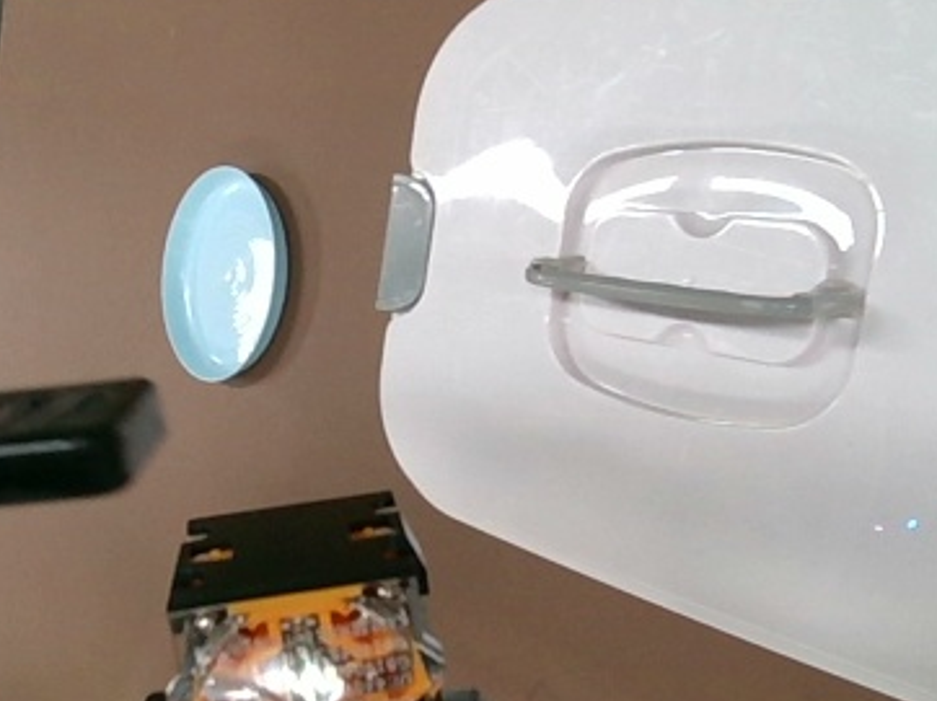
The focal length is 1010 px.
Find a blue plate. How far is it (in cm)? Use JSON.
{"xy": [226, 244], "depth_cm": 87.0}
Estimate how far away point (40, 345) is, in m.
1.218
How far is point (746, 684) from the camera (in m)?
0.506
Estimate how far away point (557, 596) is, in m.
0.597
